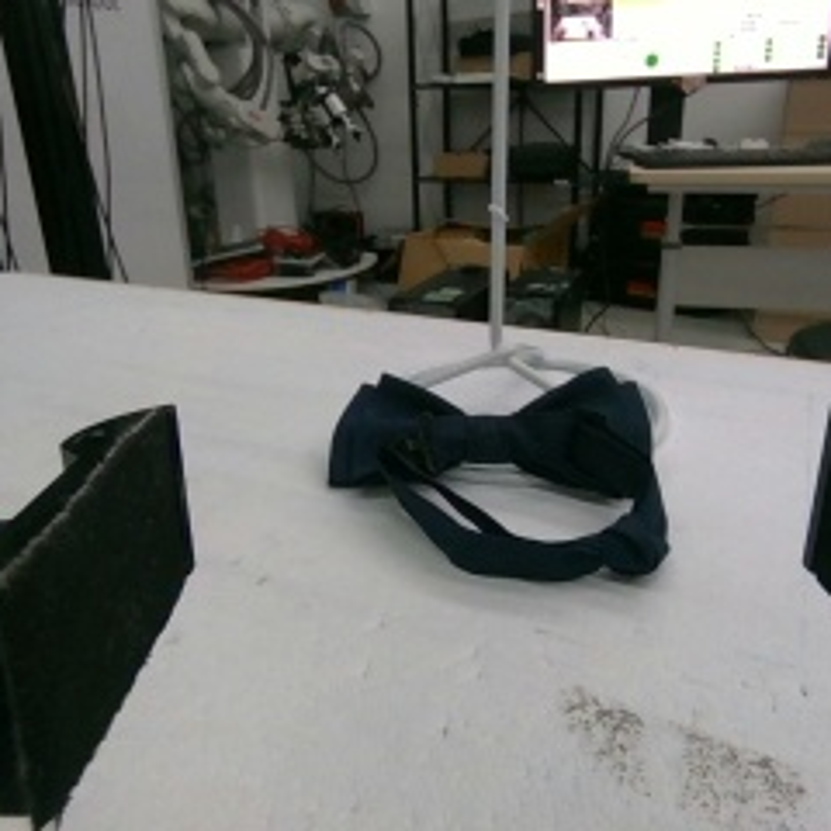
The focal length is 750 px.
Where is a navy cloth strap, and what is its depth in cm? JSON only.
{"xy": [573, 438], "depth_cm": 26.4}
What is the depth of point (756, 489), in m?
0.271
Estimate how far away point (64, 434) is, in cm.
33.5
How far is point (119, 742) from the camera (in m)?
0.173
